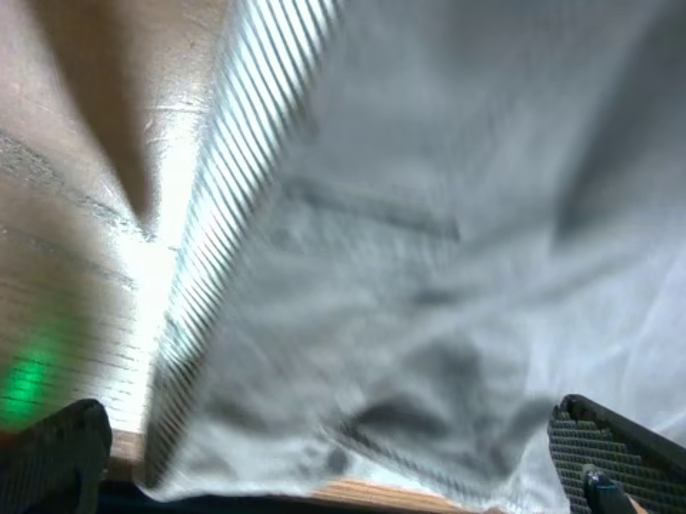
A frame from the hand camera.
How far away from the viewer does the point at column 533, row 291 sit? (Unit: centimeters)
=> 14.4 centimeters
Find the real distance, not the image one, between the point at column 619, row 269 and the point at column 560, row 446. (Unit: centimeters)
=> 7.3 centimeters
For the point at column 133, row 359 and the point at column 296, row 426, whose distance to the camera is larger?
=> the point at column 296, row 426
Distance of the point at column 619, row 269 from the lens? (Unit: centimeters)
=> 14.2 centimeters
